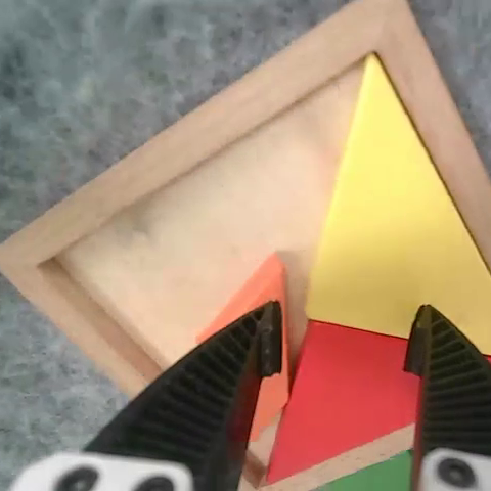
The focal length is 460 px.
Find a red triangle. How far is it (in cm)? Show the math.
Location: (354, 394)
Edges: (289, 401), (406, 424)
Size in the image = sqrt((406 - 289)^2 + (424 - 401)^2) = 119 px
True size: about 3.9 cm
Distance = focal length * true size / size in the image = 460 * 3.9 / 119 = 15.1 cm
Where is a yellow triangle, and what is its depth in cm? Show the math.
Location: (397, 251)
Edges: (311, 280), (454, 206)
Size in the image = sqrt((454 - 311)^2 + (280 - 206)^2) = 161 px
True size: about 4.4 cm
Distance = focal length * true size / size in the image = 460 * 4.4 / 161 = 12.6 cm
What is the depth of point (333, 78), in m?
0.11
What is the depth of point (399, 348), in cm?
14.2
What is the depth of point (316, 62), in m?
0.11
